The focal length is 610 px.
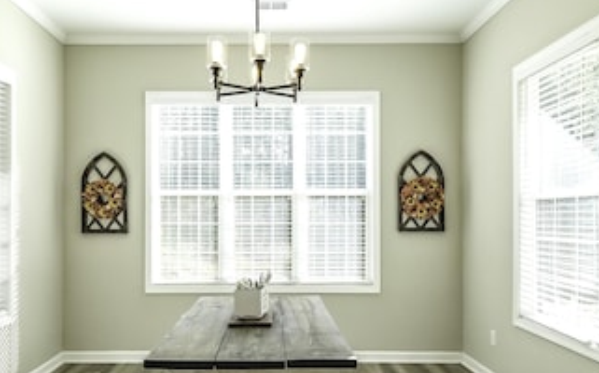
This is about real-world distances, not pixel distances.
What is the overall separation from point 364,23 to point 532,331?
2.77 meters

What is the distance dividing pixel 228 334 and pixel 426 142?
3.35 m

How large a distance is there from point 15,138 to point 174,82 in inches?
61.8

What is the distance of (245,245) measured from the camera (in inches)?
214

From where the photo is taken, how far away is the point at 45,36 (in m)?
4.96

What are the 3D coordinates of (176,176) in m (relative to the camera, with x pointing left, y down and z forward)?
(1.12, -0.09, 5.40)

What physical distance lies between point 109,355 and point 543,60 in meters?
4.09

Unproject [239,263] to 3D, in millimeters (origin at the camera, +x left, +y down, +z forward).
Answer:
(549, 704, 5424)

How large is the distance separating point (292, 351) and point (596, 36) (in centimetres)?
240

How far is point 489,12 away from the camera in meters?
5.01

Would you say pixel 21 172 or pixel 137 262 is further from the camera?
pixel 137 262

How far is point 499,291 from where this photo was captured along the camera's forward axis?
4.71 m

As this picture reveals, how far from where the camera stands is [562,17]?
3.89 m

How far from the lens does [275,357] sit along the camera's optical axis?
7.58 feet

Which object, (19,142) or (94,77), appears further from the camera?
(94,77)

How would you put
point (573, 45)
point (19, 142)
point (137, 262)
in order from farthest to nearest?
point (137, 262) → point (19, 142) → point (573, 45)

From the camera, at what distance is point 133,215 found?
5.29 m

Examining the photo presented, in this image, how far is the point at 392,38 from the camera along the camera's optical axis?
18.4ft

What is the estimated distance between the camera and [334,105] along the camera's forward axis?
556 cm

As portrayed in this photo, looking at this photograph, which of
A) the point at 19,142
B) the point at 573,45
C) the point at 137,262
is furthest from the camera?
the point at 137,262

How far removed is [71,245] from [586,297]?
400cm

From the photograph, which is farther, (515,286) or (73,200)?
(73,200)

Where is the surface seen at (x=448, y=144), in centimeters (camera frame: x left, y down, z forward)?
(-130, -36, 562)
